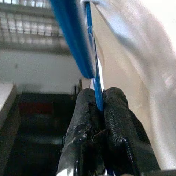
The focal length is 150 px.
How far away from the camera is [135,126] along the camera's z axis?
62mm

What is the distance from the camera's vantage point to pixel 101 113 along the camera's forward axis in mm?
72

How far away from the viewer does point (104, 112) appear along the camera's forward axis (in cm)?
7.2

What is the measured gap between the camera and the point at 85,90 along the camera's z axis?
0.289 ft

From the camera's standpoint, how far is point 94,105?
75 millimetres

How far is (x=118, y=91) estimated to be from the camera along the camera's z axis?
3.23 inches

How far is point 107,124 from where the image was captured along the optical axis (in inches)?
2.57

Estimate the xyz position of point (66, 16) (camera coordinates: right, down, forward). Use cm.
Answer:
(-0.7, -2.3, 4.8)

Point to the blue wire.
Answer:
[97,86]

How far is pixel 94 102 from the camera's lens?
2.99 inches

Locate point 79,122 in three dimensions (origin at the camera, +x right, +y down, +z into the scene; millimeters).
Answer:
(-4, 15, 64)

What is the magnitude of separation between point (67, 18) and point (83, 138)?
44 mm
